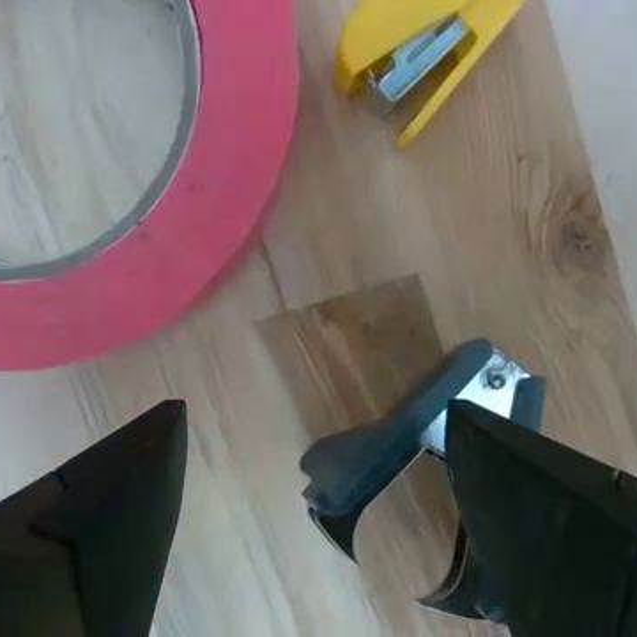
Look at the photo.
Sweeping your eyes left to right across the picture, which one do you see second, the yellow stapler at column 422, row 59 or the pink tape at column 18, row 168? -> the yellow stapler
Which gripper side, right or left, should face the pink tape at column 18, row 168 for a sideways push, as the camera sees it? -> left
